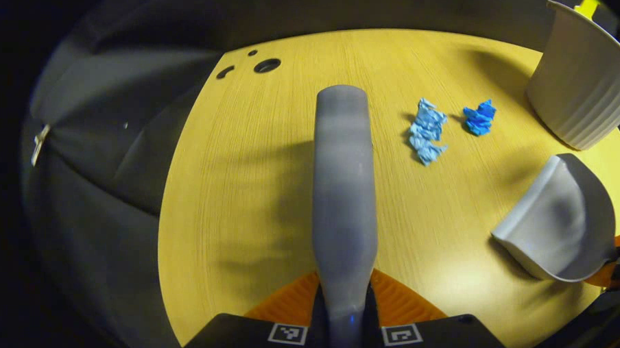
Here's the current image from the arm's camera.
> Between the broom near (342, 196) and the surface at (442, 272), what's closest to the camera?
The broom near (342, 196)
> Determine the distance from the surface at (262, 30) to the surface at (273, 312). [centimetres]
Roughly 53.9 cm
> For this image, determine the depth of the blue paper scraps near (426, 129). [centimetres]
Roughly 23.1 cm
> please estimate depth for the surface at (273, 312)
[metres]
Roughly 0.088 m
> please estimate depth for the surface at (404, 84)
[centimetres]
Roughly 28.1 cm
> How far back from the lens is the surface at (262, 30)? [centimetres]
Roughly 38.6 cm
